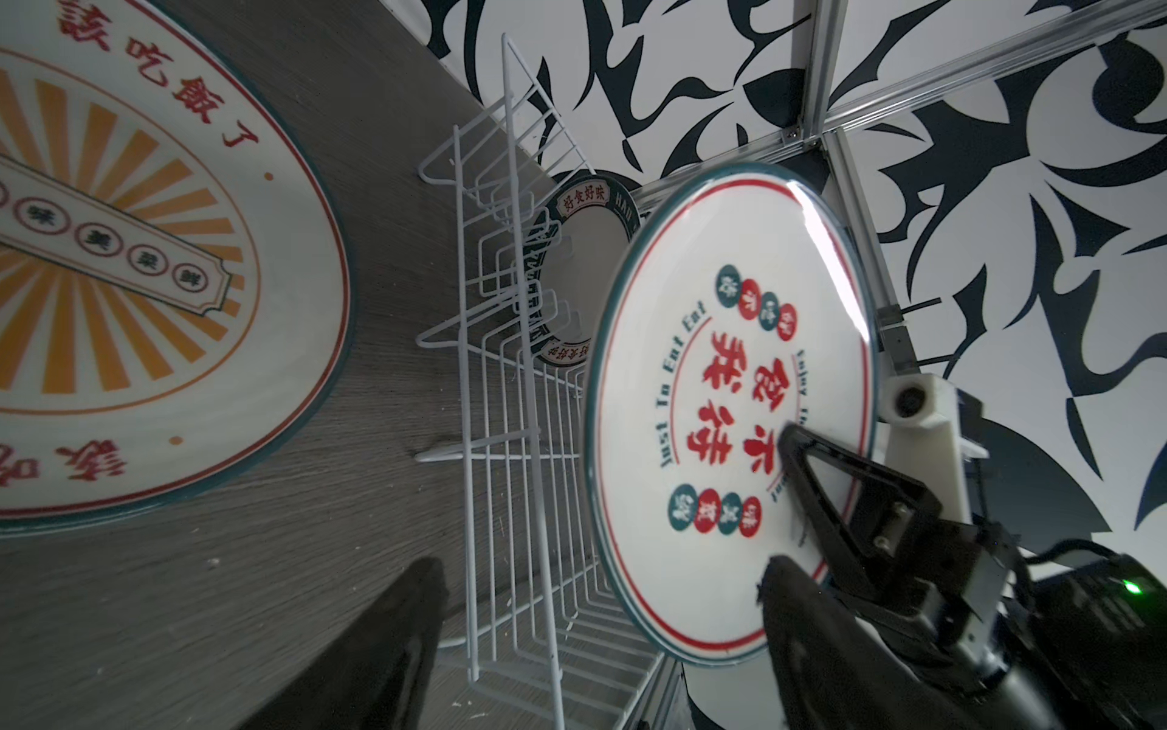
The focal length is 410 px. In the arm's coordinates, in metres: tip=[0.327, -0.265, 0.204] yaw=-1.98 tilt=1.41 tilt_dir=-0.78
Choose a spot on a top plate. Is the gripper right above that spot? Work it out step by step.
Top plate: at (731, 345)
Spot straight below the gripper: (135, 636)
Gap right in the image ≈ 0.060 m
Gap up in the image ≈ 0.100 m
Image right, in the arm's axes = (cos(yaw), sin(yaw)) = (cos(-1.98), sin(-1.98)) = (-0.398, -0.917)
Image up, in the arm's axes = (-sin(yaw), cos(yaw)) = (0.917, -0.398)
Move = gap right × image right + gap up × image up = 0.060 × (-0.398, -0.917) + 0.100 × (0.917, -0.398) = (0.068, -0.095) m
Target = tip + move = (0.327, -0.265) + (0.068, -0.095) = (0.395, -0.360) m
Distance to move = √(0.068² + (-0.095)²) = 0.117 m
Lined up (within 0.02 m)? 0.117 ≥ 0.02, so no
